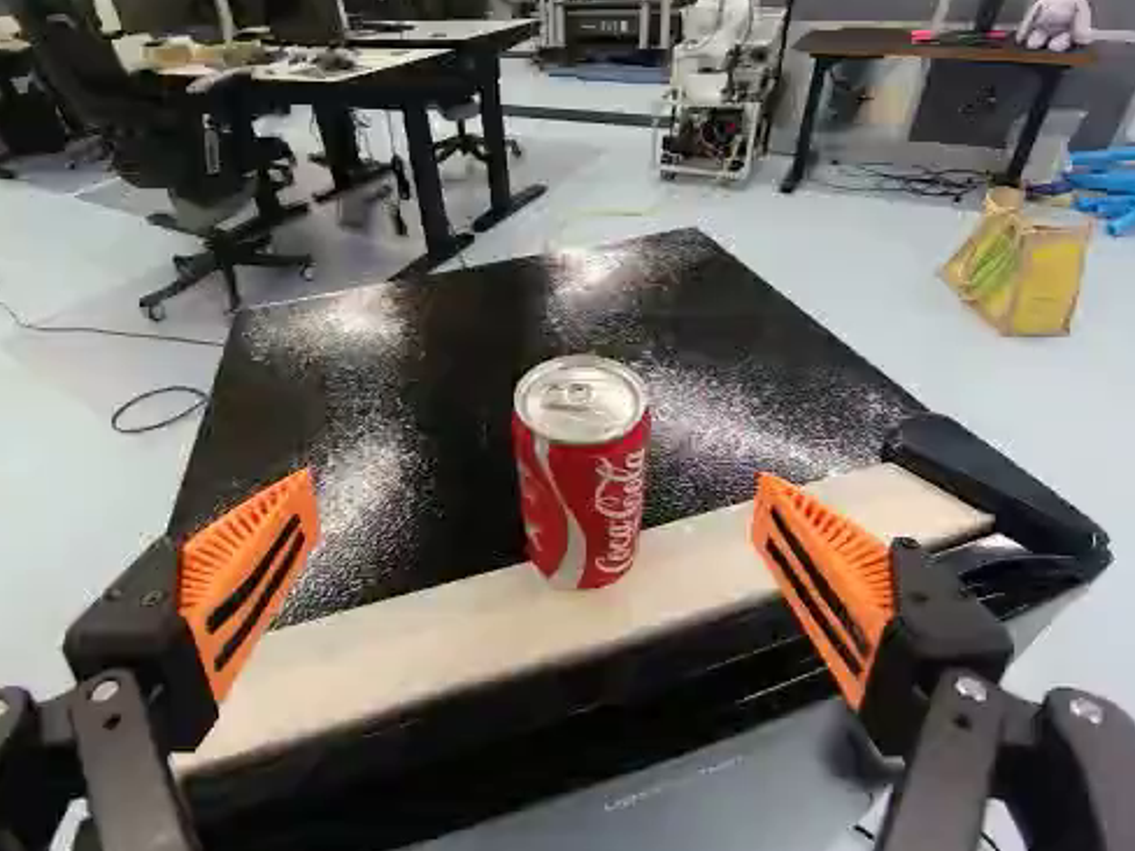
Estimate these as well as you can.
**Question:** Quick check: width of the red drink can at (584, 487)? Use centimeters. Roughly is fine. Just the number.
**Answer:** 5

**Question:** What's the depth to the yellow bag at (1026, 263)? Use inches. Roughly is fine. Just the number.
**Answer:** 65

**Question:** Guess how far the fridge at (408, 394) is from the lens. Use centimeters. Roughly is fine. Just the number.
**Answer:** 41

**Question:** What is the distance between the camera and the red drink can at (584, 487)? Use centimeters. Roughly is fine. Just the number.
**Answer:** 23

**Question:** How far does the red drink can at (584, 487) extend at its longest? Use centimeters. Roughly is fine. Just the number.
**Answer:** 11

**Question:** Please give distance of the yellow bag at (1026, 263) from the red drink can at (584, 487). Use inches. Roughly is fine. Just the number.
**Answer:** 82

